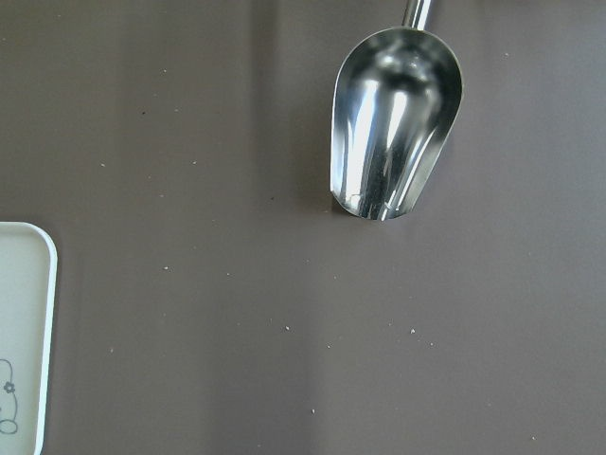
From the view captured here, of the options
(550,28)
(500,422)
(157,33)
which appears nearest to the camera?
(500,422)

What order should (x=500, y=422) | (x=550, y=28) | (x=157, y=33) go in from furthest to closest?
(x=157, y=33) > (x=550, y=28) > (x=500, y=422)

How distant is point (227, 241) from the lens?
378mm

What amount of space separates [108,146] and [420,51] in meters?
0.28

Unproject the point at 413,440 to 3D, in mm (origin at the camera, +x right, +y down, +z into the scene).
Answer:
(86, 169, 345)

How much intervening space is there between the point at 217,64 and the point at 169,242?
6.48 inches

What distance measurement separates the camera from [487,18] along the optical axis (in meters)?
0.37

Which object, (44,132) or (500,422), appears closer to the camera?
(500,422)

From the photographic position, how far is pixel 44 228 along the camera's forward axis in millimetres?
396

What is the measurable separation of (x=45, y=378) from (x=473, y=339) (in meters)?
0.36

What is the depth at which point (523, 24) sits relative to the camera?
37.0 centimetres

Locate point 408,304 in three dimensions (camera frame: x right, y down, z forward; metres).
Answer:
(0.085, 0.064, 0.356)

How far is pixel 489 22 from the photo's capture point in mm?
373

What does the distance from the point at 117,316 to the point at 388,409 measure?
0.792 feet

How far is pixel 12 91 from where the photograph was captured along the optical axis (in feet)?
1.36

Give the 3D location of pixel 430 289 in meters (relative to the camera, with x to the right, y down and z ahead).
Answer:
(0.102, 0.052, 0.356)

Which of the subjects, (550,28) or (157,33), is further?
(157,33)

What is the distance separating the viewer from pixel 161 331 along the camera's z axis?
37.5 centimetres

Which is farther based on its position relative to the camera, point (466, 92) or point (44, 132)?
point (44, 132)

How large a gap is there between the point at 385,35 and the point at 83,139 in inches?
11.06

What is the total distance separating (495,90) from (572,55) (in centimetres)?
6.9

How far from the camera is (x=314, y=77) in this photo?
385 mm

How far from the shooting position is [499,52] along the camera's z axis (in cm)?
36.9
